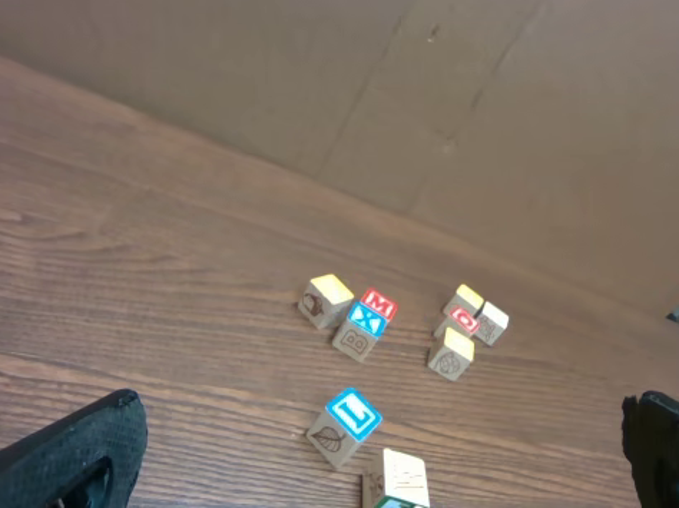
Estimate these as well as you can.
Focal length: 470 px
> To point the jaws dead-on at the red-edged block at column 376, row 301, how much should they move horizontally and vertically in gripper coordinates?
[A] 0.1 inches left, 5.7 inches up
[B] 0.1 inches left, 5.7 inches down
B
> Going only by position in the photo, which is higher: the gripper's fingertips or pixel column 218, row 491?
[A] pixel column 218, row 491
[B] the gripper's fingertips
B
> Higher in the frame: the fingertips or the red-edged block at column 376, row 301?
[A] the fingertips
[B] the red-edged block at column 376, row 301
B
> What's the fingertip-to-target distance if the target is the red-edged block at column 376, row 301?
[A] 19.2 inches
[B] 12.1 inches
B
